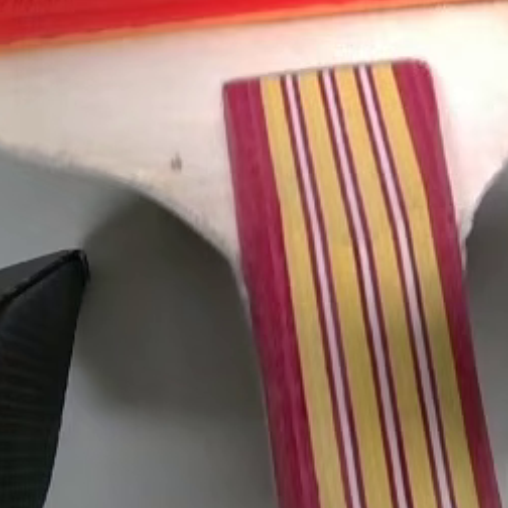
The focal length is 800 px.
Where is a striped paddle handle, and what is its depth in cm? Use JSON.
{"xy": [345, 220], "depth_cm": 8.0}
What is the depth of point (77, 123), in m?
0.097
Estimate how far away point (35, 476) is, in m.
0.086
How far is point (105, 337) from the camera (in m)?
0.109
